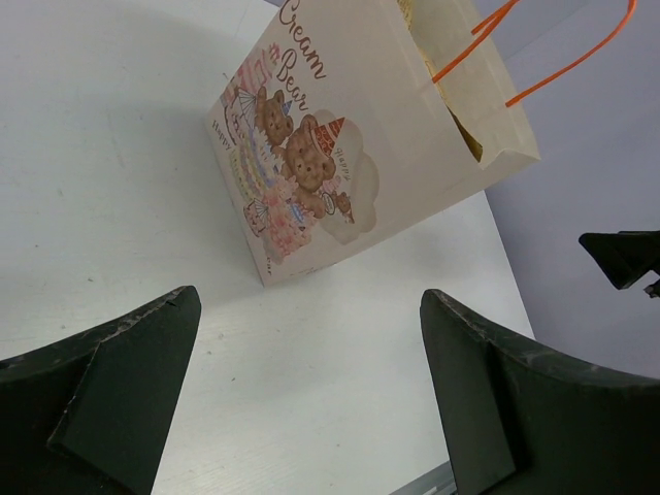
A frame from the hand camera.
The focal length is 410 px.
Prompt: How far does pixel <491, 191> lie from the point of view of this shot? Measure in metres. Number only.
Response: 0.902

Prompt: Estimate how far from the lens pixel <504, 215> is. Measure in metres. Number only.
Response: 0.882

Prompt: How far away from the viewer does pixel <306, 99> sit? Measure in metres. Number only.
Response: 0.333

